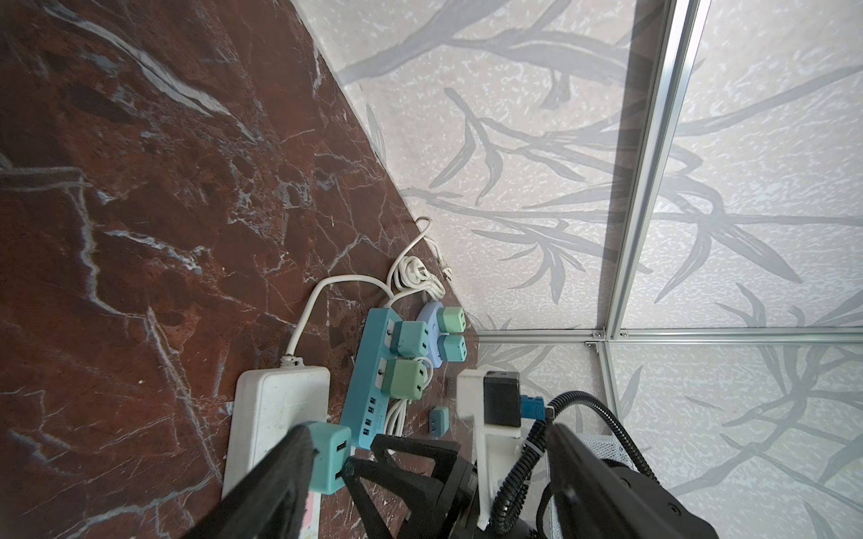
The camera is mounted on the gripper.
**Question:** If this photo were flipped horizontally, which side would the white power strip at 283,397 be on, left or right? Return JSON.
**Answer:** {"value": "right"}

**Question:** For someone behind the camera facing the same way, is the white power strip at 283,397 on their left-hand side? Return JSON.
**Answer:** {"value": "yes"}

**Question:** If the blue power strip at 366,403 gets picked up only if it is not closer to the camera than the plug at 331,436, does the blue power strip at 366,403 get picked up? Return JSON.
**Answer:** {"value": "yes"}

